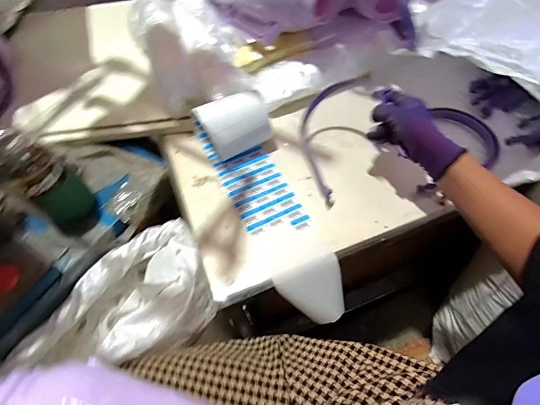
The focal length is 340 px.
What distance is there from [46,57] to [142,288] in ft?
3.110

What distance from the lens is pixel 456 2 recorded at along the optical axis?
2.295 feet

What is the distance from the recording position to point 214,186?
0.630 meters

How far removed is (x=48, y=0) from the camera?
1018mm

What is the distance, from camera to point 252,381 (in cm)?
46.1

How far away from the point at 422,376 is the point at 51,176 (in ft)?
1.988

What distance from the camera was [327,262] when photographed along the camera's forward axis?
537 millimetres

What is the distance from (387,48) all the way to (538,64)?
1.098ft

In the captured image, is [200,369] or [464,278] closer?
[200,369]

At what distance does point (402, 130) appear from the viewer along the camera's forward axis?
51.4 cm

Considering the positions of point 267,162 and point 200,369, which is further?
point 267,162

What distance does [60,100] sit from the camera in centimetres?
77.6

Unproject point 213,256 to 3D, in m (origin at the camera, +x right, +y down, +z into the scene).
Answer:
(-0.094, 0.088, 0.553)

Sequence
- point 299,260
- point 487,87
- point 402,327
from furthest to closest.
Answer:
point 402,327 > point 487,87 > point 299,260

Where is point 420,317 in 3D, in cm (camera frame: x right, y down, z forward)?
(46.3, 35.3, 103.2)

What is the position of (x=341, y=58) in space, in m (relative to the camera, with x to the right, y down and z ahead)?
(0.155, -0.312, 0.730)

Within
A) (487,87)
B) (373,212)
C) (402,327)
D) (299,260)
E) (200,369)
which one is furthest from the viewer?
(402,327)

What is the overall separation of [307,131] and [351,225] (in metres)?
0.211

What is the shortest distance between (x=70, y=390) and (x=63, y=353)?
38.9 cm

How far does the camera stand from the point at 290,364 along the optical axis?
49.6 centimetres

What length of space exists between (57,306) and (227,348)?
0.303 m

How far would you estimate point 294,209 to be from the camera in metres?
0.590
